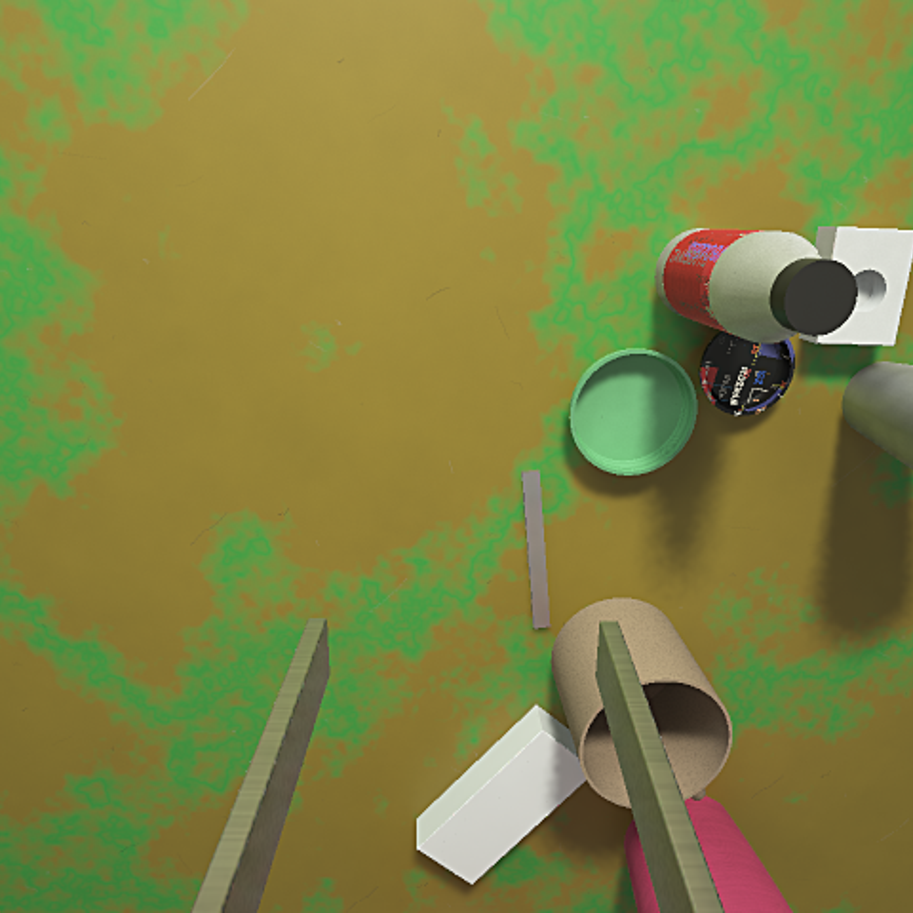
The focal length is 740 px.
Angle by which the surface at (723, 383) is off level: 1 degree
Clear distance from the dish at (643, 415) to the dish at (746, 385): 0.7cm
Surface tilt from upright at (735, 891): 2 degrees
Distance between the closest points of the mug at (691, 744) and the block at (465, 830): 1.8cm
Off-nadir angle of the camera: 18 degrees
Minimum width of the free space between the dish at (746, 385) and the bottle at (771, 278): 0.9cm
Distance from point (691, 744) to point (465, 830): 16.4cm
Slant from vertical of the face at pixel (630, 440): 90 degrees
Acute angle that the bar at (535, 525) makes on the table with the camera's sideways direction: 84 degrees
